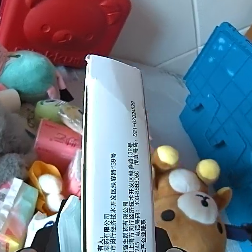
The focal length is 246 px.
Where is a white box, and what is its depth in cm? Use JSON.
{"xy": [116, 182], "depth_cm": 8.2}
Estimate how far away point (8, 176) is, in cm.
26.4
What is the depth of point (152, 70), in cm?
85.7
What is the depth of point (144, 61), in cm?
87.3
